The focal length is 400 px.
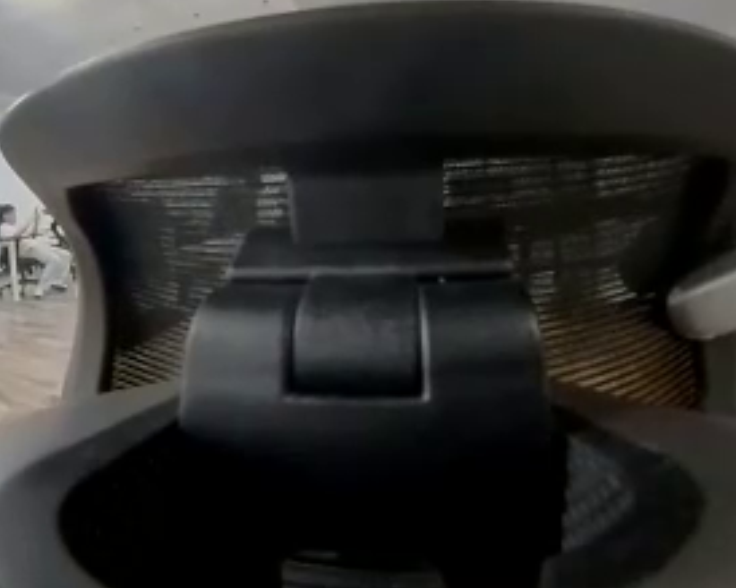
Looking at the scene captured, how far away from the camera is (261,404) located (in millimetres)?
97

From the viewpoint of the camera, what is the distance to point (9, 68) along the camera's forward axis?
373.8 cm

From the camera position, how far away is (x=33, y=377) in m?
2.116

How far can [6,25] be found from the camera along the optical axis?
9.906 feet

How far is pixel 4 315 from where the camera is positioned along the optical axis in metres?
3.096

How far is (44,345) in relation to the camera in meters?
2.602

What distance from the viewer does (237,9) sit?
3.916m

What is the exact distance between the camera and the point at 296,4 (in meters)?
1.723

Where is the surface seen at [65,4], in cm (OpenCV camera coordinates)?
(-340.2, -306.6, 300.0)

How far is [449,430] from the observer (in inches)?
3.76
